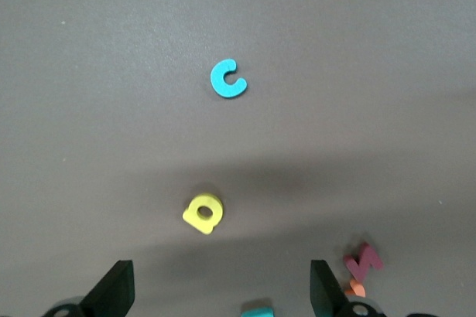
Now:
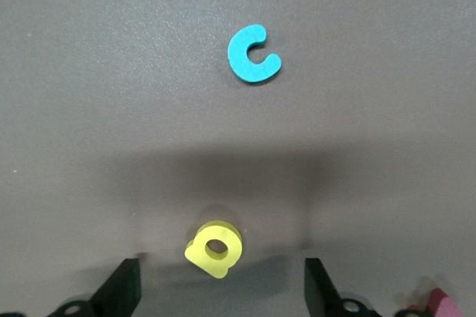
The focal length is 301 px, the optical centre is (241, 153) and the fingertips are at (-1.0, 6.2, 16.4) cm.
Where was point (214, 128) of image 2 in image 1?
[202, 129]
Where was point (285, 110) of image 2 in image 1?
[251, 116]
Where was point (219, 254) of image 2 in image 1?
[207, 216]
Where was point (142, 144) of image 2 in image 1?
[152, 140]
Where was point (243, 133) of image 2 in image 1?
[222, 132]
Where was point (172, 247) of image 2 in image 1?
[173, 212]
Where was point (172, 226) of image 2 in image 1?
[173, 198]
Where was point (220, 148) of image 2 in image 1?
[207, 142]
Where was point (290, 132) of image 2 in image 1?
[255, 131]
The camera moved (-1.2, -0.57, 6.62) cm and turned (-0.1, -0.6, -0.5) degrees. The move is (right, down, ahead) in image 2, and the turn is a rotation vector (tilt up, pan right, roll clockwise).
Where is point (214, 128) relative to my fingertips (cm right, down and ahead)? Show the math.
Same point in image 1: (202, 129)
Lens distortion: small
With the camera's turn undone = (202, 129) rotated by (0.1, 0.6, 0.5) degrees = (205, 128)
Shift in x = 205 − 214 = -9 px, too small to triangulate
Depth ≈ 14.7 cm
Right of the camera = (x − centre x) × depth / focal length = (214 − 241) × 14.7 / 301 = -1.3 cm
Down from the camera = (y − centre y) × depth / focal length = (128 − 153) × 14.7 / 301 = -1.2 cm
From the fingertips = (right, down, depth) − fingertips = (-1.3, -1.2, 14.7) − (-1.0, 6.2, 16.4) = (-0.3, -7.4, -1.7) cm
Between the fingers? no
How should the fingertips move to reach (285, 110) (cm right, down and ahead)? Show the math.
Same point in image 1: (251, 116)
Lens distortion: small
With the camera's turn undone = (251, 116) rotated by (0.1, 0.6, 0.5) degrees = (254, 116)
Shift in x = 254 − 285 = -31 px
Pixels from centre = 254 − 241 = 13 px
Depth = (focal length × move right − pixels from centre × move ahead) / shift = (301 × (-1.2) − 13 × 6.62) / (-31) = (-361.2 − 86.06) / (-31) = -447.26 / (-31) = 14.4 cm
Right of the camera = (x − centre x) × depth / focal length = (285 − 241) × 14.4 / 301 = 2.1 cm
Down from the camera = (y − centre y) × depth / focal length = (110 − 153) × 14.4 / 301 = -2.1 cm
From the fingertips = (right, down, depth) − fingertips = (2.1, -2.1, 14.4) − (-1.0, 6.2, 16.4) = (3.1, -8.3, -2.0) cm
Between the fingers? no
